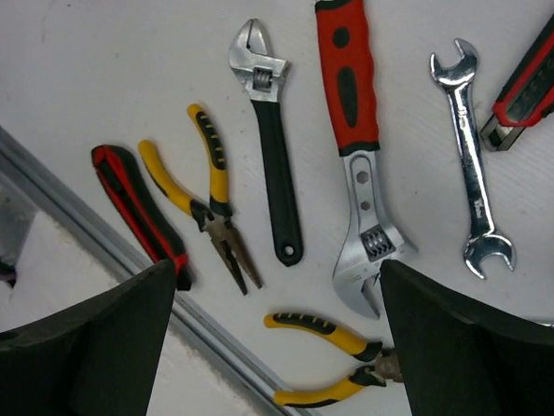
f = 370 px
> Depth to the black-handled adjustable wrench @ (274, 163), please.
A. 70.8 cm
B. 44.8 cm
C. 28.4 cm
C. 28.4 cm
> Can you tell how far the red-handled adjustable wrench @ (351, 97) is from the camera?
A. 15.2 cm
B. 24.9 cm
B. 24.9 cm
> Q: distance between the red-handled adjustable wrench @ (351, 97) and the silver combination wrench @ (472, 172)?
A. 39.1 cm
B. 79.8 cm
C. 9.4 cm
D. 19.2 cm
C. 9.4 cm
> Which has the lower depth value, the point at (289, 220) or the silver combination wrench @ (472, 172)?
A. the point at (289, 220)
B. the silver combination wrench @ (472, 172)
B. the silver combination wrench @ (472, 172)
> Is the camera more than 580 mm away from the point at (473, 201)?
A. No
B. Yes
A. No
